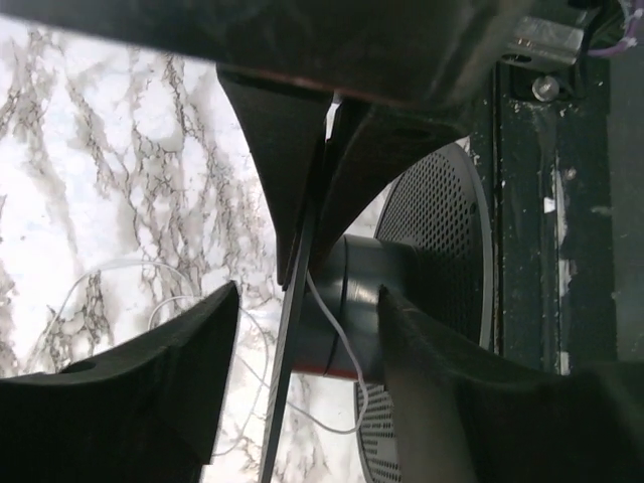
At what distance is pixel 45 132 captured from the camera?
397mm

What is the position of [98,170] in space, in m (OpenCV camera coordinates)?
(-0.230, -0.077, 0.397)

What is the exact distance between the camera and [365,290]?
196 millimetres

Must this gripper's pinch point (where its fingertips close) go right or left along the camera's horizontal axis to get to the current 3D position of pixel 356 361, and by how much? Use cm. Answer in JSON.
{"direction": "right", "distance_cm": 2.2}

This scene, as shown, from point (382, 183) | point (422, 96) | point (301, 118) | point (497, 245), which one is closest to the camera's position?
point (422, 96)

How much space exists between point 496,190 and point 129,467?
431 millimetres

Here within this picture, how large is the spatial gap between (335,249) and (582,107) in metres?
0.398

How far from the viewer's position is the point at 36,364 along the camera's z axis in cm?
37.5

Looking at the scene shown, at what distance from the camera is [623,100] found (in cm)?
43.8

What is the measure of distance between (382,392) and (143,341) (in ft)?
0.526

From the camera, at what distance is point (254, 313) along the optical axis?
0.393 m

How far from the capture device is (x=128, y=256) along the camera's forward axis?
1.281 ft

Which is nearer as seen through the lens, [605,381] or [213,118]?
[605,381]

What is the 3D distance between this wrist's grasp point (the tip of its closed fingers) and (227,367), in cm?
3.8

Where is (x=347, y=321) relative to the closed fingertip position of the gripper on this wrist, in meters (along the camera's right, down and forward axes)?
(0.018, 0.018, 0.045)

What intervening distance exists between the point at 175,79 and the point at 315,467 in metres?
0.419

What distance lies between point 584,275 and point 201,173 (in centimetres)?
41.7

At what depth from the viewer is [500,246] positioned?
42.1cm

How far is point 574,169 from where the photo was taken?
427 mm

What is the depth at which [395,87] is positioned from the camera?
2.42 inches

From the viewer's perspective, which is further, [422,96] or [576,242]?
[576,242]

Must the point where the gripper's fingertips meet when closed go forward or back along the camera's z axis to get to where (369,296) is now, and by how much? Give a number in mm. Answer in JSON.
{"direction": "forward", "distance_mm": 47}

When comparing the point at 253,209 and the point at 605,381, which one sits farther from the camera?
the point at 253,209

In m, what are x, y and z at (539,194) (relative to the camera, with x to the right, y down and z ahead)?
(0.234, -0.056, 0.425)

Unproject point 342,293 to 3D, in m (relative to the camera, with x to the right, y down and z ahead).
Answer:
(0.009, 0.023, 0.195)

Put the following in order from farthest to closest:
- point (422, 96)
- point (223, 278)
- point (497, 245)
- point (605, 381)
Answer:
point (497, 245) > point (223, 278) > point (422, 96) > point (605, 381)

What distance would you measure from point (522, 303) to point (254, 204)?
0.299m
